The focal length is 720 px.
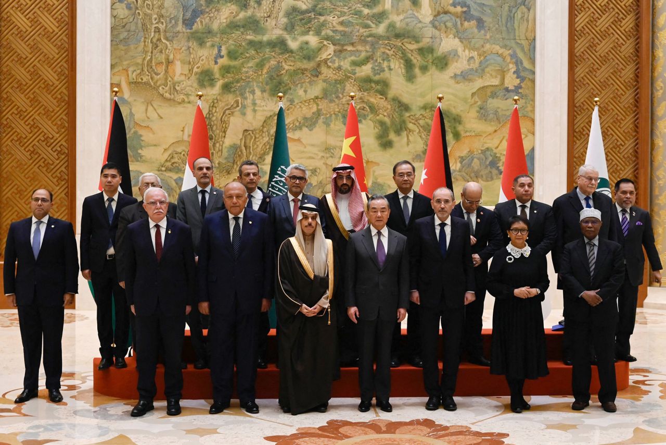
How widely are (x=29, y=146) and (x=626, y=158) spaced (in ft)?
27.9

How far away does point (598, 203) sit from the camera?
6094mm

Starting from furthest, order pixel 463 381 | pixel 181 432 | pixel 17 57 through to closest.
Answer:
pixel 17 57, pixel 463 381, pixel 181 432

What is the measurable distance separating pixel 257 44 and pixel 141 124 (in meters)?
2.04

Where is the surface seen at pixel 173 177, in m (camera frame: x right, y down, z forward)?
(-2.29, -0.64, 10.38)

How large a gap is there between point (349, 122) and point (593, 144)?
8.65 ft

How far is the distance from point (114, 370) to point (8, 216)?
5.31m

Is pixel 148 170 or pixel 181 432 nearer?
pixel 181 432

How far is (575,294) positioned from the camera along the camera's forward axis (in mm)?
5344

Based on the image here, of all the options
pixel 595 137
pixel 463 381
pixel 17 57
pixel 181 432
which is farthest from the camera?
pixel 17 57

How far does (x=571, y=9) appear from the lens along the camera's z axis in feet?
34.4

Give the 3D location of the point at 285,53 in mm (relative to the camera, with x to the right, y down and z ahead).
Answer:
(-695, -2456, 10539)

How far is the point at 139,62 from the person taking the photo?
10.4 m

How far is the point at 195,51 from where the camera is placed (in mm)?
10430

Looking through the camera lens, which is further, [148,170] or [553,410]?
[148,170]

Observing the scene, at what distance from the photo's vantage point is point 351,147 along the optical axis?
7688 mm

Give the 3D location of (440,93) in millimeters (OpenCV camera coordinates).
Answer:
(1583, -1896, 10594)

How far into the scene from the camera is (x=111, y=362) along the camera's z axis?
5793mm

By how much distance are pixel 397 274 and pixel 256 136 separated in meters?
5.62

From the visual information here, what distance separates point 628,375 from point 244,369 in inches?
130

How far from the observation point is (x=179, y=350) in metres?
5.30

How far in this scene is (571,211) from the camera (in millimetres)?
6062

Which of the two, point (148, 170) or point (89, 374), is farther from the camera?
point (148, 170)
